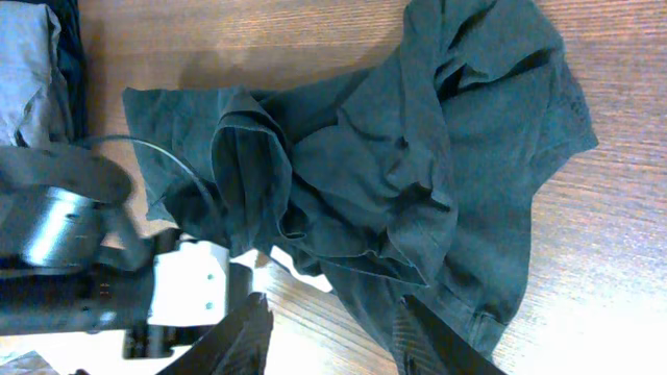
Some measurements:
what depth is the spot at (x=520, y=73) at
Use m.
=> 0.205 meters
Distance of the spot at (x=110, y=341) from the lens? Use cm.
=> 57.3 centimeters
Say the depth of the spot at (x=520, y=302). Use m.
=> 0.235 meters
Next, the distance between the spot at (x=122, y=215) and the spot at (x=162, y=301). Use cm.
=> 7.7 centimeters
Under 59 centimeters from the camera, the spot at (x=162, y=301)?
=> yes
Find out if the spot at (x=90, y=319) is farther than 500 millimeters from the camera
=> no
